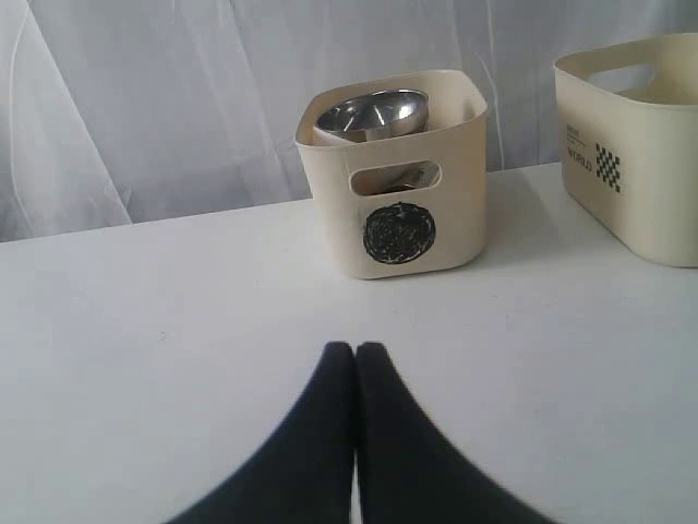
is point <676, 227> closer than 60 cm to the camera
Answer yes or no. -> yes
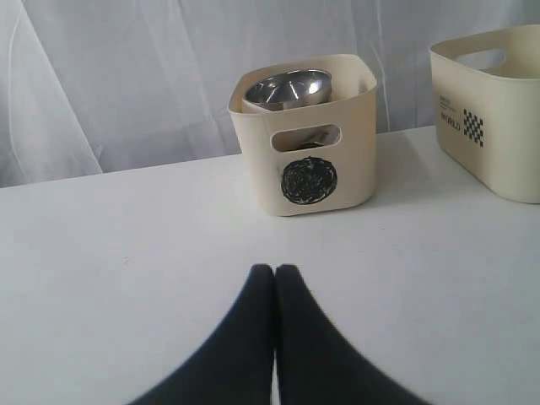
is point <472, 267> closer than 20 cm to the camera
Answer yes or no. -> no
